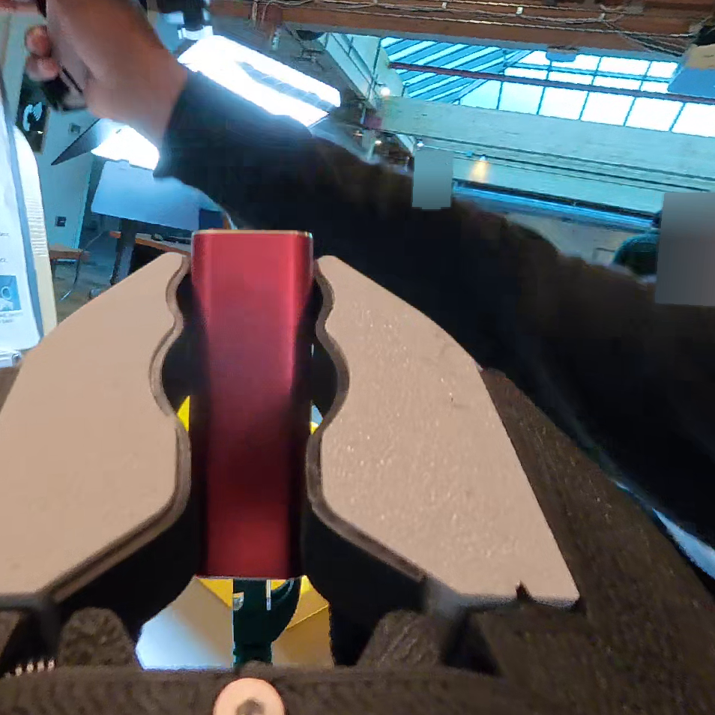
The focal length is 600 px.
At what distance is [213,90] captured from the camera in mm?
360

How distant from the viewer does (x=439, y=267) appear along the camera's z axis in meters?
0.395

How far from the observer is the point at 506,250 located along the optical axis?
15.87 inches

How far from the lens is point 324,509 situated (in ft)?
0.243

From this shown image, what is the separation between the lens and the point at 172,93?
35.2cm

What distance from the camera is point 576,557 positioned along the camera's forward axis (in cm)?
7.4

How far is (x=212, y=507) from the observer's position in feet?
0.368
